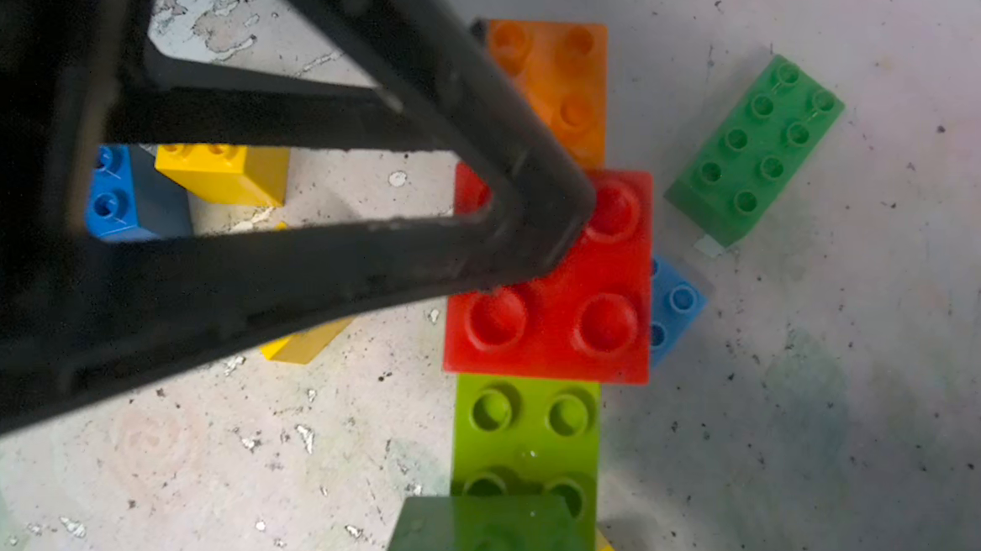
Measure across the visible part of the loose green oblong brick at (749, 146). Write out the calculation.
Physical span ≈ 3.1 cm
Opposite edges: (721, 124), (790, 179)
Span in pixels = sqrt((790 - 721)^2 + (179 - 124)^2) = 88 px
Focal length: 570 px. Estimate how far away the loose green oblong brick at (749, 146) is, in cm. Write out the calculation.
Depth = focal length * physical span / span in pixels = 570 * 3.1 / 88 = 20.1 cm
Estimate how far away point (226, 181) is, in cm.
21.0
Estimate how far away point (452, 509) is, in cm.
10.5
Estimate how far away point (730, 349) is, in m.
0.222
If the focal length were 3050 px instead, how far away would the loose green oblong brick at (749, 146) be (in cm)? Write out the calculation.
Depth = focal length * physical span / span in pixels = 3050 * 3.1 / 88 = 107.4 cm
